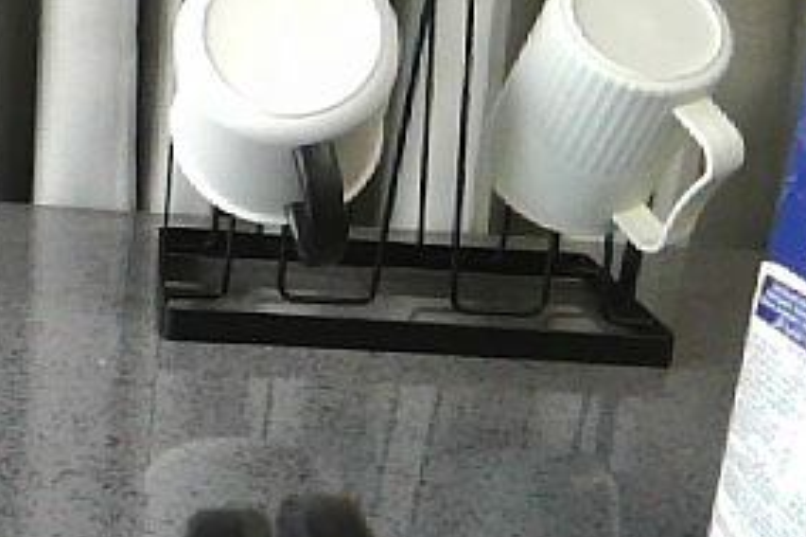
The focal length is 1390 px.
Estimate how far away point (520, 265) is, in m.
0.708
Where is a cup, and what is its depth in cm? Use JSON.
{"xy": [628, 46], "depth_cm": 54.2}
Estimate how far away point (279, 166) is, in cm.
53.1
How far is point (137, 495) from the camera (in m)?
0.441
